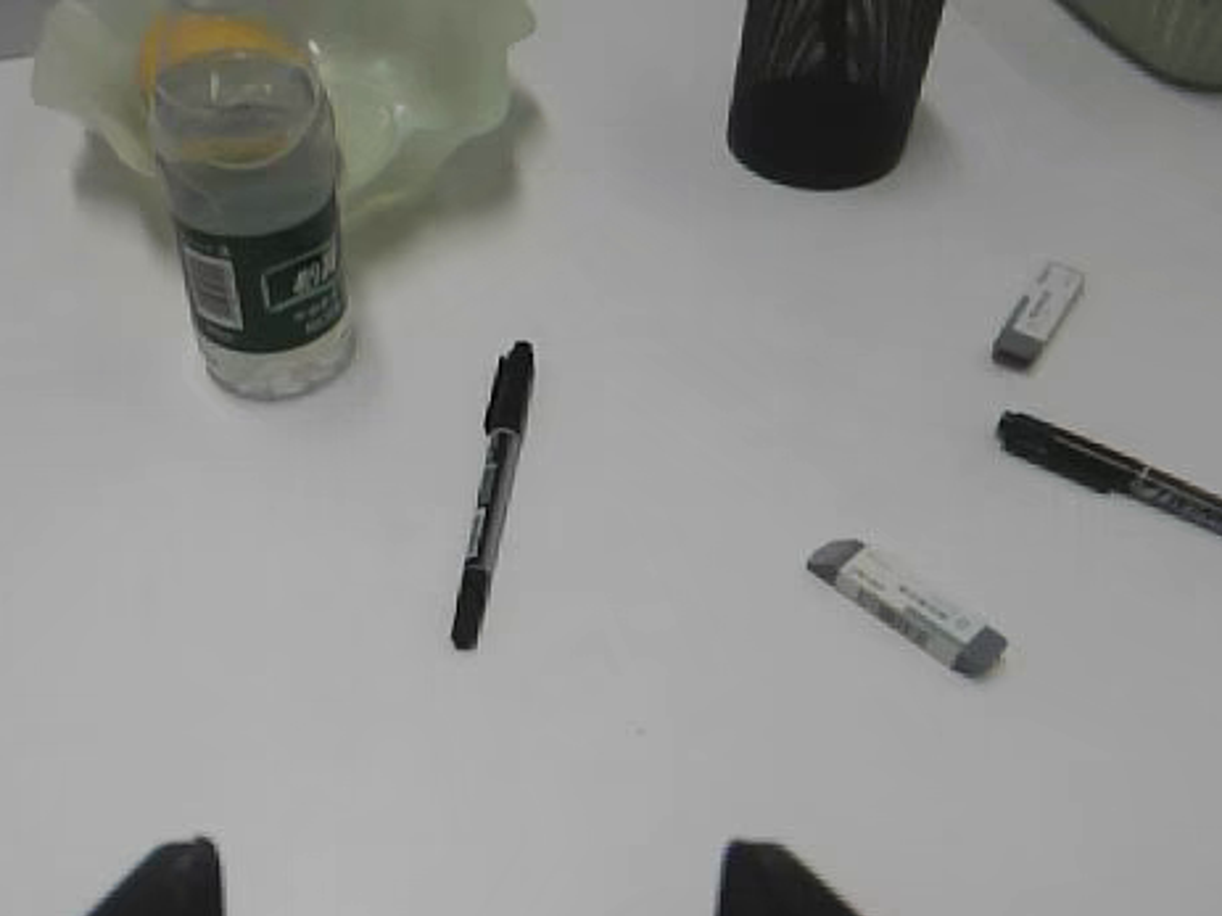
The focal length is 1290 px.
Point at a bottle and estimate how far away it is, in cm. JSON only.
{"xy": [238, 106], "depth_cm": 41.1}
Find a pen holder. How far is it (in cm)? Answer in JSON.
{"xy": [832, 67], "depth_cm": 52.2}
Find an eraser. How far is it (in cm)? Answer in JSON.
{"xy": [1054, 291], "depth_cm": 49.4}
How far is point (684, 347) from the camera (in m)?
0.502
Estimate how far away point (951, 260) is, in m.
0.526
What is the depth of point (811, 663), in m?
0.410
